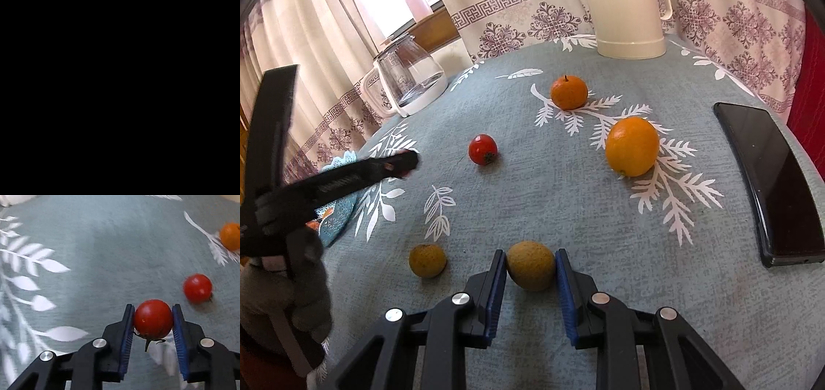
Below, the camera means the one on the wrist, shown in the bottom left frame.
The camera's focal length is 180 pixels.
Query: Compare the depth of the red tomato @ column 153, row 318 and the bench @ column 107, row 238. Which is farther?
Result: The bench.
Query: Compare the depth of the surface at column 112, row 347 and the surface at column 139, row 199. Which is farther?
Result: The surface at column 139, row 199.
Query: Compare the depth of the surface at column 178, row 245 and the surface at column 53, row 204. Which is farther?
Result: The surface at column 53, row 204.
